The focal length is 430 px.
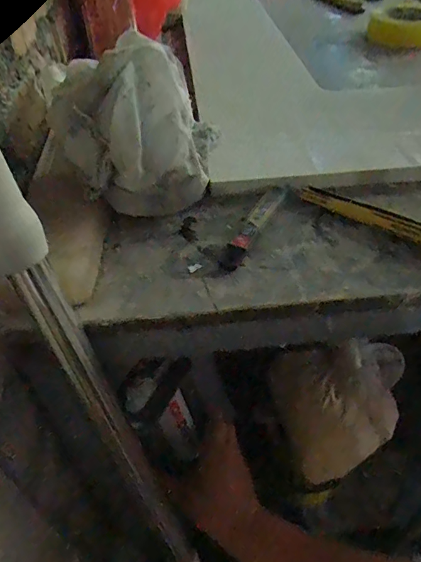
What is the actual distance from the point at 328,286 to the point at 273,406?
361mm

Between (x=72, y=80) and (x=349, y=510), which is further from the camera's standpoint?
(x=349, y=510)

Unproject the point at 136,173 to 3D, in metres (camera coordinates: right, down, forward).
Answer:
(-0.054, -0.078, 0.310)

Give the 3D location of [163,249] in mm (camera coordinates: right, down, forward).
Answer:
(-36, -24, 325)

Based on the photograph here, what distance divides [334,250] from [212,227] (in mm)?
96

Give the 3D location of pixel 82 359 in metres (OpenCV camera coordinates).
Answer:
(-0.082, 0.050, 0.273)

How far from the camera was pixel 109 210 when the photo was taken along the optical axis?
1.108ft

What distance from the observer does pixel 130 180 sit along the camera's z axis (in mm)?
313

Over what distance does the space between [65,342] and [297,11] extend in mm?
753

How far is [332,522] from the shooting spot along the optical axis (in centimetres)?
74.7

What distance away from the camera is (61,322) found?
10.03 inches

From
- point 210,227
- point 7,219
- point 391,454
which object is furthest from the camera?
point 391,454

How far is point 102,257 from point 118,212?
43 mm

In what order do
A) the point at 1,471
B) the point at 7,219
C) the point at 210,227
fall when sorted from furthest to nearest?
the point at 210,227 > the point at 1,471 > the point at 7,219

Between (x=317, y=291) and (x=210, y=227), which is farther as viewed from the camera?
(x=210, y=227)

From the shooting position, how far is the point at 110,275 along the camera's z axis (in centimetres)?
30.5

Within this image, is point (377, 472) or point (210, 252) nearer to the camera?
point (210, 252)

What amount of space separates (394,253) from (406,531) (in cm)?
61.3

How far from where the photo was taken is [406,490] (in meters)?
0.688

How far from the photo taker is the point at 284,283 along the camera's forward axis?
29.2 cm

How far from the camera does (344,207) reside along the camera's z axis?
0.341 metres

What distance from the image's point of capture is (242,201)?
36.2 centimetres

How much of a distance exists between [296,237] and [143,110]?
0.479 ft
